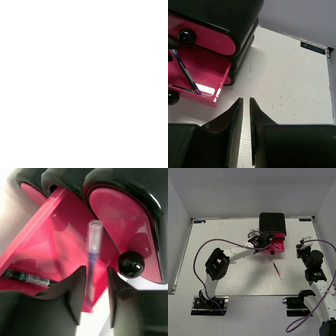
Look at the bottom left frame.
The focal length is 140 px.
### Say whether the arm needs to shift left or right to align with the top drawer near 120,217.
right

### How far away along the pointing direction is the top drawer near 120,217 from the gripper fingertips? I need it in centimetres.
0.5 cm

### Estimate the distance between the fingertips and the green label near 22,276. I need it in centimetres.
8.0 cm

